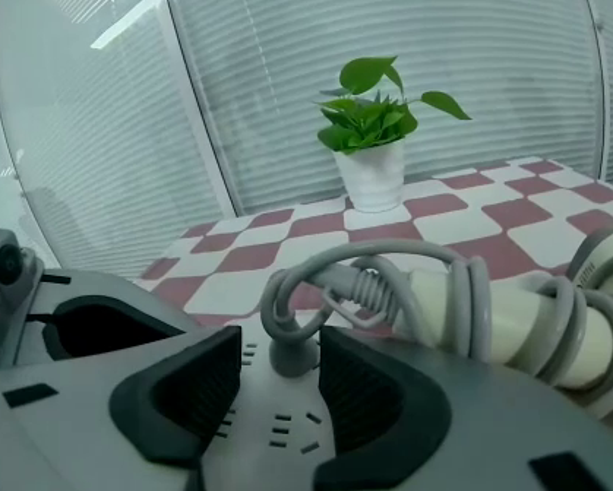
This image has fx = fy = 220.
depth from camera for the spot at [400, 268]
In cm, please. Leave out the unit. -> 21
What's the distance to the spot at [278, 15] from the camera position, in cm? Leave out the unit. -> 29
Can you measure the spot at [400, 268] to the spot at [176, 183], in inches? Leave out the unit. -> 21
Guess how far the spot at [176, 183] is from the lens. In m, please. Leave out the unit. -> 0.49
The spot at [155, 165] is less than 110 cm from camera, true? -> yes
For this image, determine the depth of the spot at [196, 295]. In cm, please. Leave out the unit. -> 25
